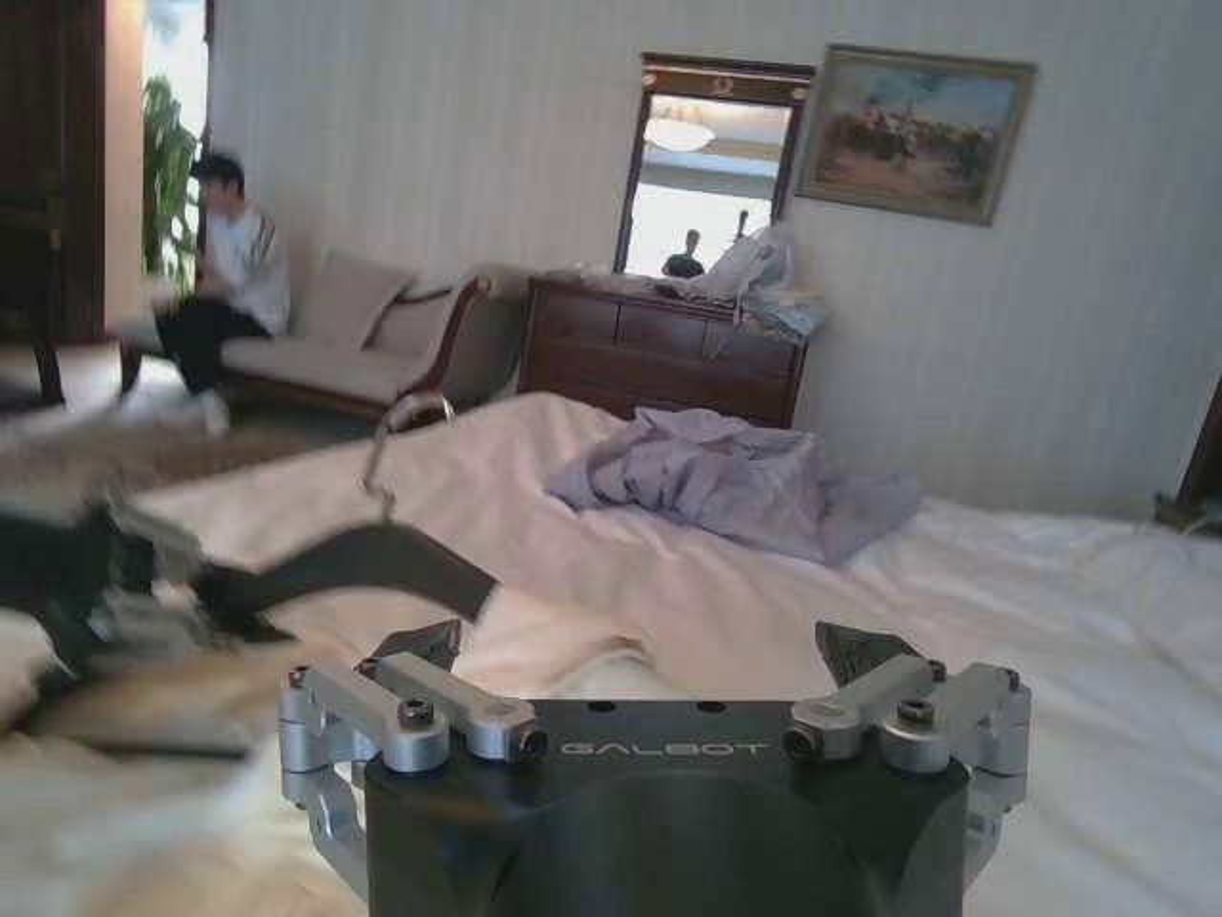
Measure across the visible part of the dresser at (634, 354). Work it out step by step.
Actual size ≈ 111.7 cm
Edges: (528, 337), (799, 382)
Size in pixels = sqrt((799 - 528)^2 + (382 - 337)^2) = 275 px
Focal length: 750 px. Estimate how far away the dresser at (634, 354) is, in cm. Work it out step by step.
Distance from the camera = focal length * actual size / size in pixels = 750 * 111.7 / 275 = 304.6 cm
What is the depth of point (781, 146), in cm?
314.8
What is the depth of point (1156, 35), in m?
2.76
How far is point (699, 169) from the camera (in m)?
3.25
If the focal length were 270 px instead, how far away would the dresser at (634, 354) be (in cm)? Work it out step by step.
Distance from the camera = focal length * actual size / size in pixels = 270 * 111.7 / 275 = 109.7 cm
